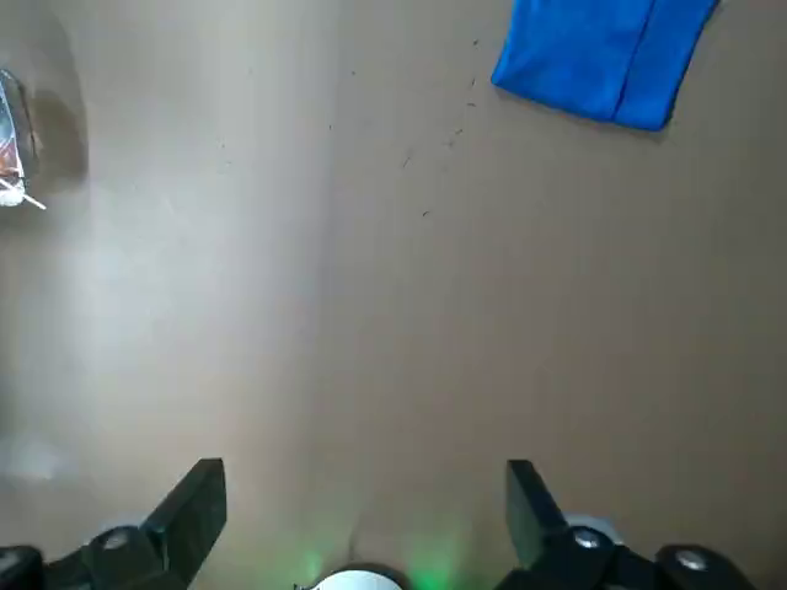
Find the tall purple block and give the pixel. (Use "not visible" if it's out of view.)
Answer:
not visible
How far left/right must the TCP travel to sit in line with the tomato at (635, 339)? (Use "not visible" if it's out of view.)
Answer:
not visible
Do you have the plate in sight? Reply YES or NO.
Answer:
NO.
